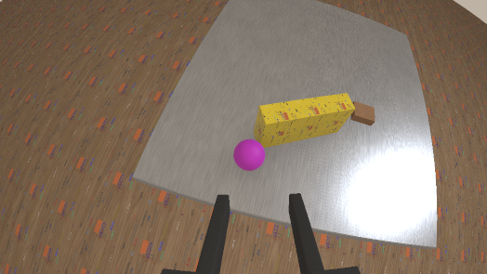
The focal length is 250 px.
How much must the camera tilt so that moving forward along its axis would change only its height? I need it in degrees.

approx. 28°

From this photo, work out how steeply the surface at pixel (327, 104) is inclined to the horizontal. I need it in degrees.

approx. 0°

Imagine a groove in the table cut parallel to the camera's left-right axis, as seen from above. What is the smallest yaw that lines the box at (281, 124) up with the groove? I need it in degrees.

approx. 14°

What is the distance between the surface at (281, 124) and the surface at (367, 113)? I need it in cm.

approx. 24.7 centimetres

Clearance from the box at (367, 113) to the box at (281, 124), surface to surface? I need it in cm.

approx. 5.0 centimetres

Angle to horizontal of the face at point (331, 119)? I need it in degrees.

approx. 90°

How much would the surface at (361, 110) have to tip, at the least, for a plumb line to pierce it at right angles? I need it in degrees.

approx. 1°

